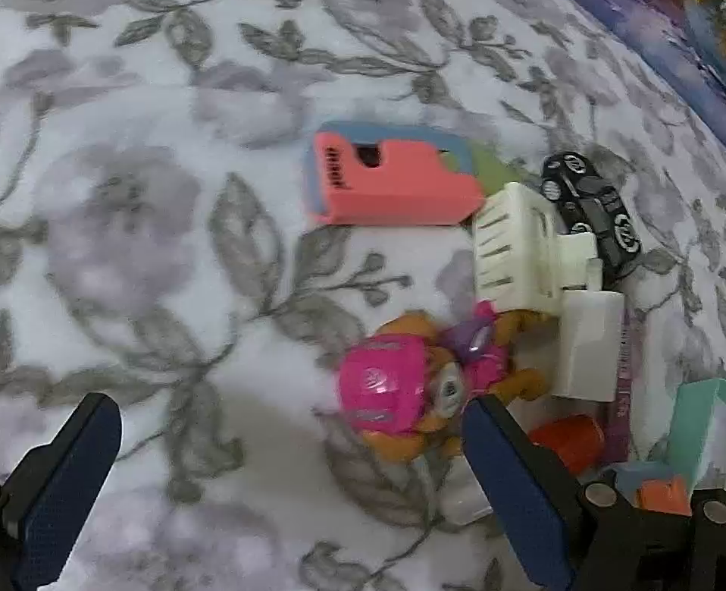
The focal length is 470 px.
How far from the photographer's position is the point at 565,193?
0.212 m

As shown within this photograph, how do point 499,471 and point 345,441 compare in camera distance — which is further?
point 345,441

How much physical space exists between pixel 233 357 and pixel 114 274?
0.051 metres

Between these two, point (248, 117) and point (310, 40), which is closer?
point (248, 117)

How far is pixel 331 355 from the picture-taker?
0.543 feet

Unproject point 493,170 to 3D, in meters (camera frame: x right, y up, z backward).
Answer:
(0.060, 0.055, -0.198)

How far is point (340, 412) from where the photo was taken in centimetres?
16.1

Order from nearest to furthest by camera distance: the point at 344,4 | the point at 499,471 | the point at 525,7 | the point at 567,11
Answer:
the point at 499,471, the point at 344,4, the point at 525,7, the point at 567,11

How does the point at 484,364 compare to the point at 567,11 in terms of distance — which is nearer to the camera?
the point at 484,364

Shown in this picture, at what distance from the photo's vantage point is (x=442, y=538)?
6.43 inches

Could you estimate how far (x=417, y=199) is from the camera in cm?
17.3

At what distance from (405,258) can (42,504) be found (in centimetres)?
15.3

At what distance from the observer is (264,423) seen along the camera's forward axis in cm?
15.1

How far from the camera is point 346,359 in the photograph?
0.150 metres

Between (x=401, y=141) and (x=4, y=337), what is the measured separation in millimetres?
166

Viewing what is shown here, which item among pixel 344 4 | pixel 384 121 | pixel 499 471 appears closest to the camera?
pixel 499 471

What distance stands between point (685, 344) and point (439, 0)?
0.259 metres

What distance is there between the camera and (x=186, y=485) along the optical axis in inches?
5.39

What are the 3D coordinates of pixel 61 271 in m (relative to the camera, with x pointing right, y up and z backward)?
(-0.104, 0.008, -0.137)

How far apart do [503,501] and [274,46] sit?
20.1 centimetres

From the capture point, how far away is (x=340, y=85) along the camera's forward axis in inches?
7.78

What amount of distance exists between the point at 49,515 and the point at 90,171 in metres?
0.130

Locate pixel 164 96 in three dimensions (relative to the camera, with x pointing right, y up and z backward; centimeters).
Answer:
(-7.4, 7.6, -15.4)
